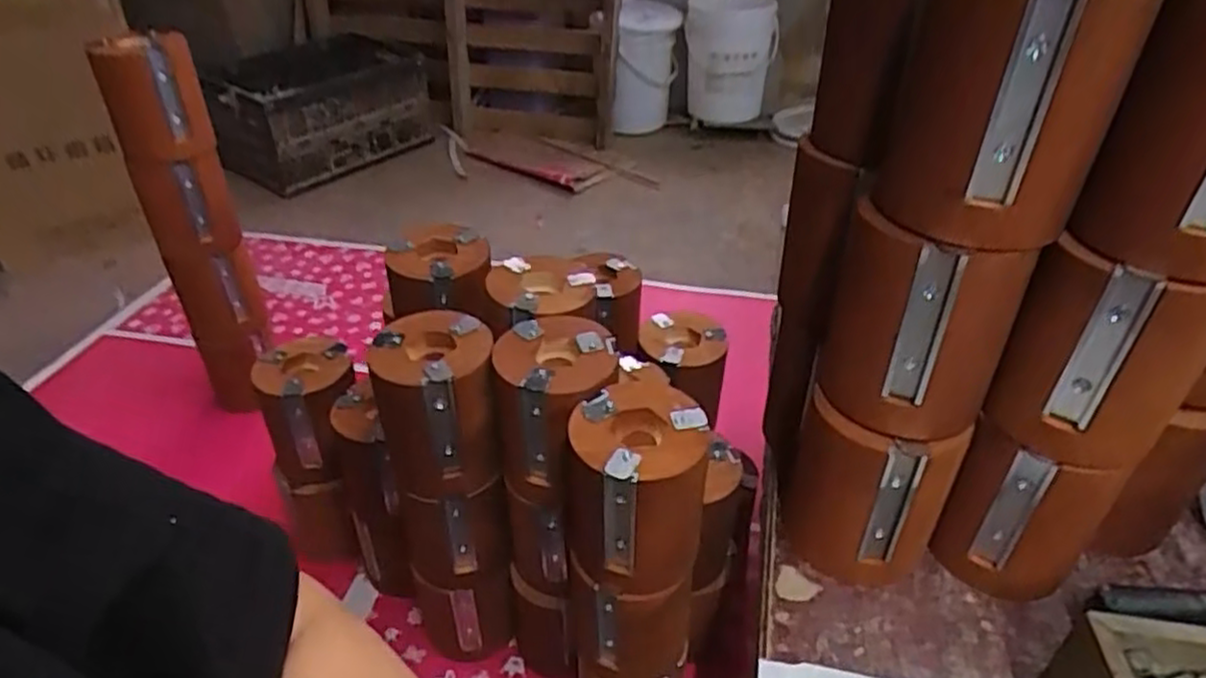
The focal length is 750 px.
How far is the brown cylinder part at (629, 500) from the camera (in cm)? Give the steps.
Endpoints: (638, 380), (638, 595)
Actual size ≈ 12.9 cm
Apparent size = 595 - 380 = 215 px
Distance from the camera = focal length · actual size / apparent size = 750 · 12.9 / 215 = 45.0 cm
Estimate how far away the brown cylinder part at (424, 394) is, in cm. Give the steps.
Endpoints: (432, 310), (432, 500)
Actual size ≈ 13.0 cm
Apparent size = 500 - 310 = 190 px
Distance from the camera = focal length · actual size / apparent size = 750 · 13.0 / 190 = 51.3 cm
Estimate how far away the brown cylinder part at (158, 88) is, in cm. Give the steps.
Endpoints: (132, 33), (171, 161)
Actual size ≈ 12.5 cm
Apparent size = √((171 - 132)² + (161 - 33)²) = 134 px
Distance from the camera = focal length · actual size / apparent size = 750 · 12.5 / 134 = 70.0 cm
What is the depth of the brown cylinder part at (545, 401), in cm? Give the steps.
Endpoints: (558, 316), (558, 502)
Actual size ≈ 12.4 cm
Apparent size = 502 - 316 = 186 px
Distance from the camera = focal length · actual size / apparent size = 750 · 12.4 / 186 = 50.0 cm
